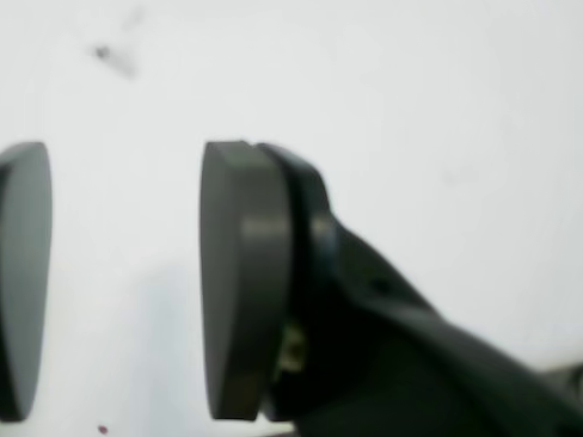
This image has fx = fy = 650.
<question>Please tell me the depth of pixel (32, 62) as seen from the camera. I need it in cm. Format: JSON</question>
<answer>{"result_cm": 16.8}</answer>
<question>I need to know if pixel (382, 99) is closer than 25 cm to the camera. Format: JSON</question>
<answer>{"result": true}</answer>
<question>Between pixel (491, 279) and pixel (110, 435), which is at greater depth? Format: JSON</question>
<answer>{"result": "pixel (110, 435)"}</answer>
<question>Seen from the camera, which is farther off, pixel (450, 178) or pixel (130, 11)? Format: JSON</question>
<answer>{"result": "pixel (130, 11)"}</answer>
